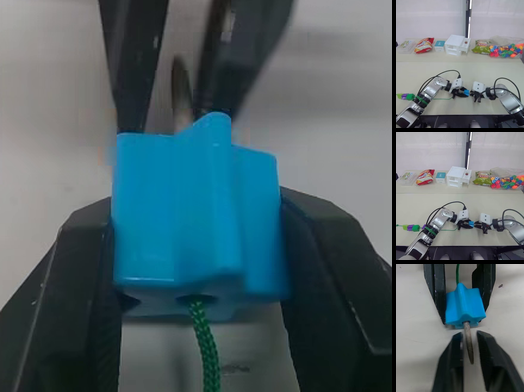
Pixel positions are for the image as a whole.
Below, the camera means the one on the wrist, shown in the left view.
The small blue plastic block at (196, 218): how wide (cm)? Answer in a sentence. Edge to edge, the small blue plastic block at (196, 218) spans 2.9cm.
